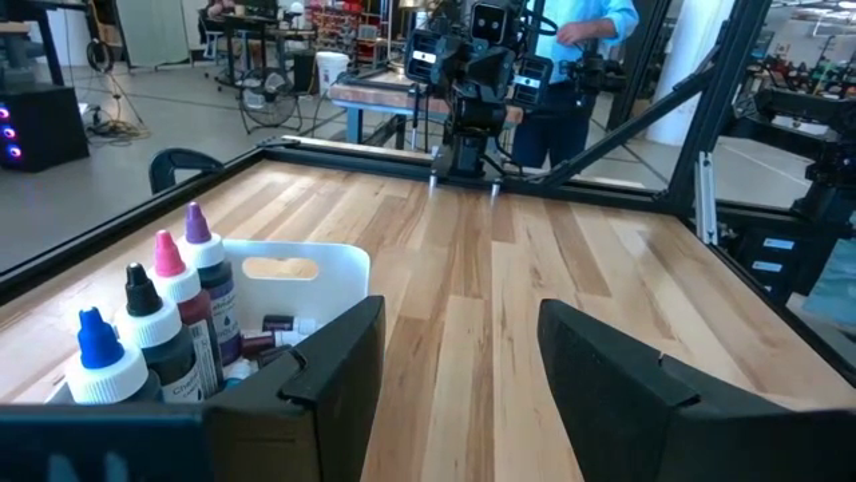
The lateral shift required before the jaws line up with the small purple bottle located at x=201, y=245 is 15.9 cm to the left.
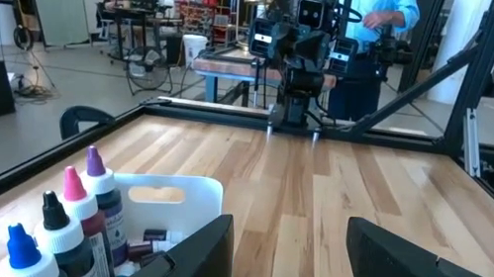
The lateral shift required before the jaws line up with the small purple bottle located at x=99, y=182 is 15.8 cm to the left.
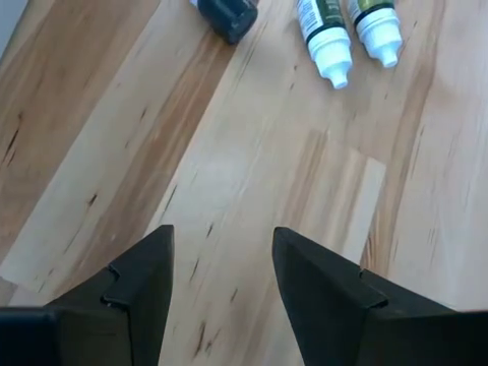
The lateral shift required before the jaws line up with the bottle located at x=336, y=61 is 5.3 cm to the right.
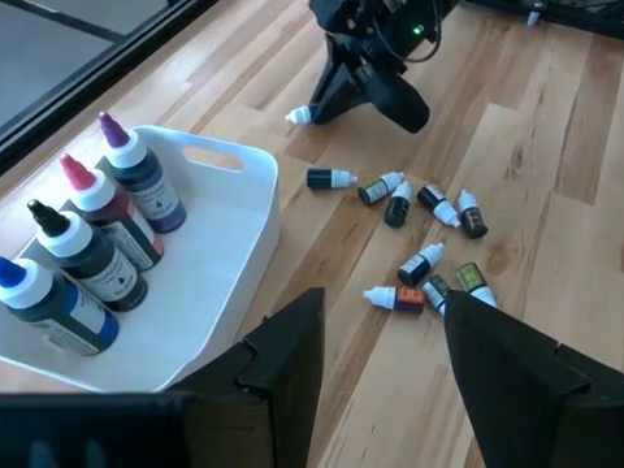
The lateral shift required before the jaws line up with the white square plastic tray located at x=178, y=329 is 15.0 cm to the left.
